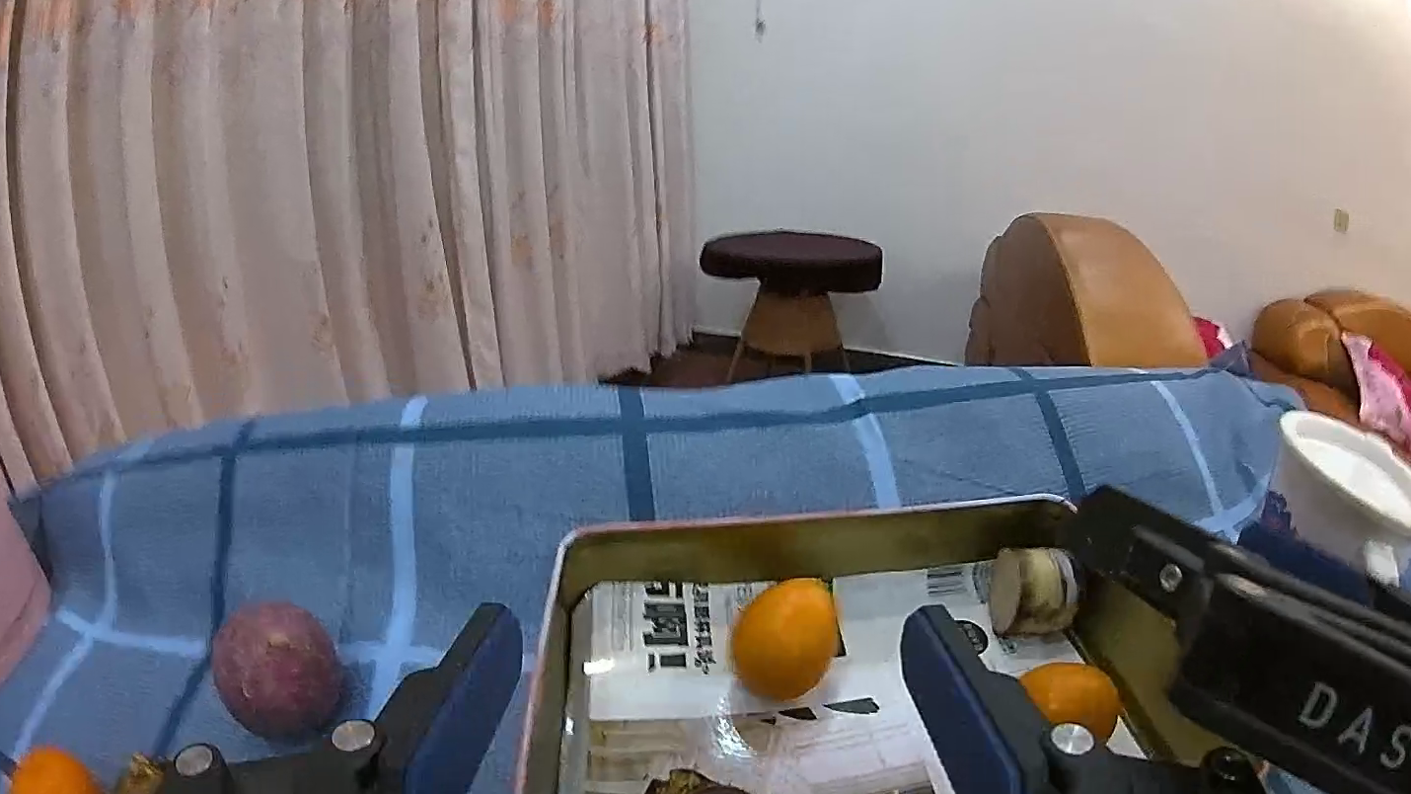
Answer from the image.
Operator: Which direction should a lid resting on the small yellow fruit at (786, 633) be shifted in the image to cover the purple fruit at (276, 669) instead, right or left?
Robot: Left
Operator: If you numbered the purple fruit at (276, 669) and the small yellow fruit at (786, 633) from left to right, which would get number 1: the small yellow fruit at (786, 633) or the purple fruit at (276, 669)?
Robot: The purple fruit
